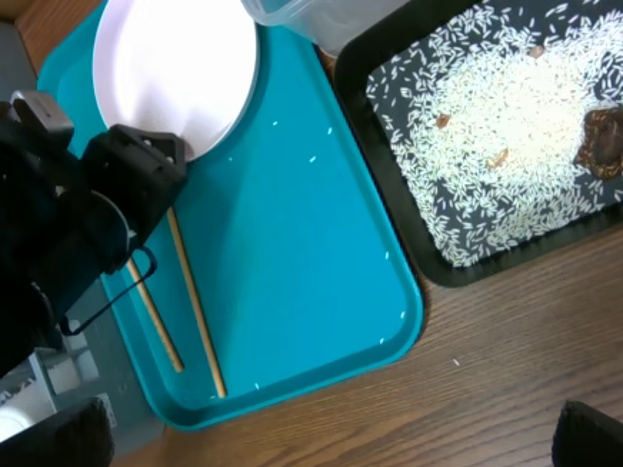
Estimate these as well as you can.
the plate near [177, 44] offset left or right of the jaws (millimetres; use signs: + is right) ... -142
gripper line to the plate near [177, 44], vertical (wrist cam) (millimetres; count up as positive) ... 71
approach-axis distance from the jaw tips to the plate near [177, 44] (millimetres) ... 392
